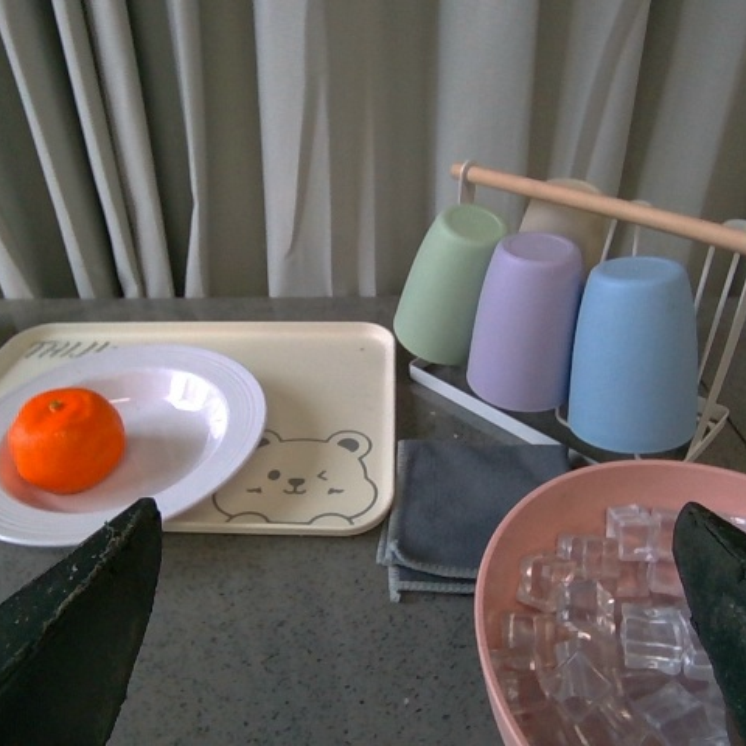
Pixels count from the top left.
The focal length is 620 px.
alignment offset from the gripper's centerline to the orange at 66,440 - left 0.204 m / down 0.165 m
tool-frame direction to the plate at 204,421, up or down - down
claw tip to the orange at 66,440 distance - 0.362 m
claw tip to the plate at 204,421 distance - 0.401 m
